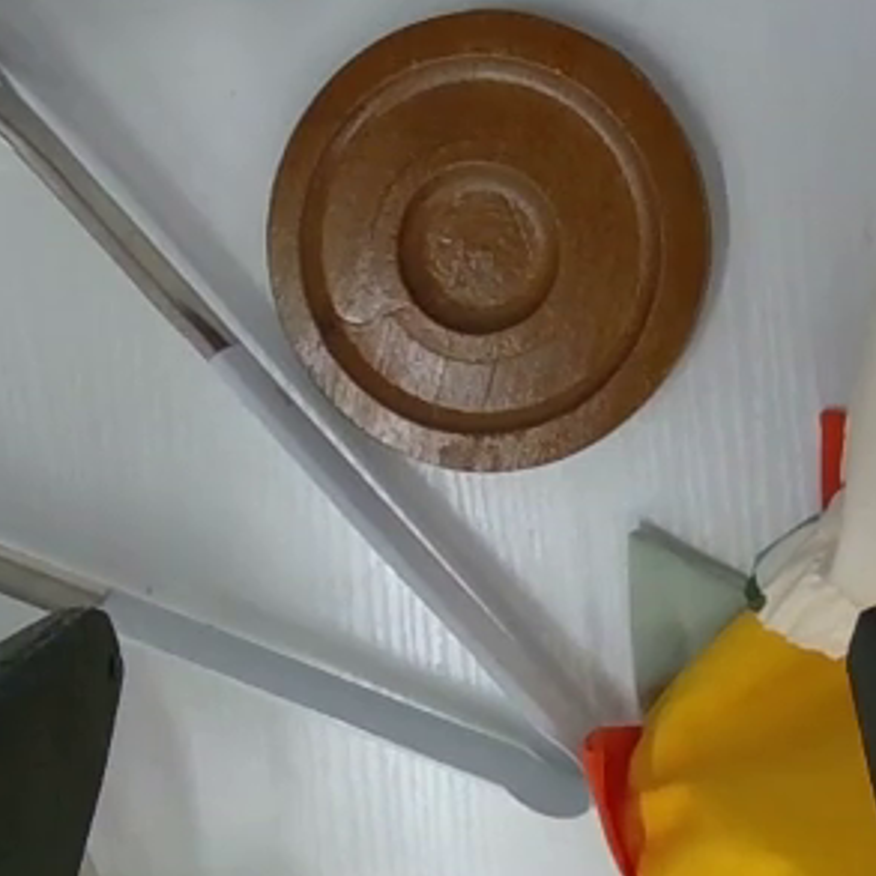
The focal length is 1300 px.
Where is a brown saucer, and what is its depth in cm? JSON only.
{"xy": [485, 198], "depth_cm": 31.2}
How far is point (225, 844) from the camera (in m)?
0.38
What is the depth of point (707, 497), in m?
0.32
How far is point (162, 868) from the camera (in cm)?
38.3
